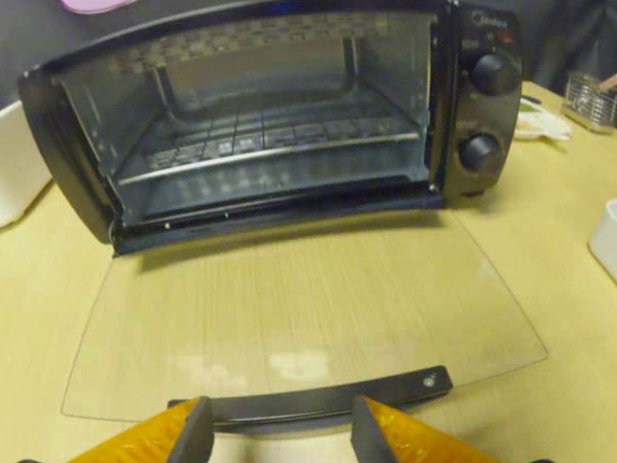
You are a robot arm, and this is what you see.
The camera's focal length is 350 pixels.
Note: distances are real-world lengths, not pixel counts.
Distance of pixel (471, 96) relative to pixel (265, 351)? 23.3cm
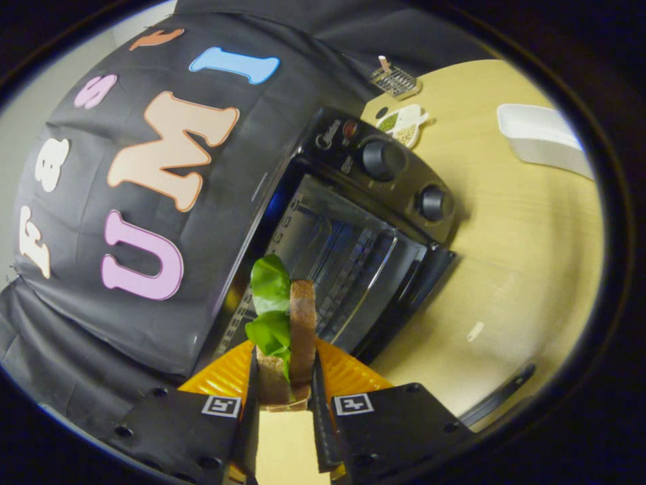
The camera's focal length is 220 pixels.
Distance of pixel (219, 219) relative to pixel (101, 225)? 42.0cm
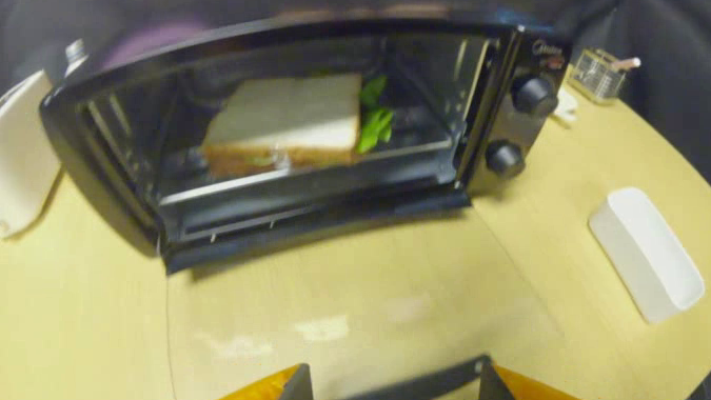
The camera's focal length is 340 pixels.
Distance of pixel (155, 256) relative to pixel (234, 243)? 7.1cm
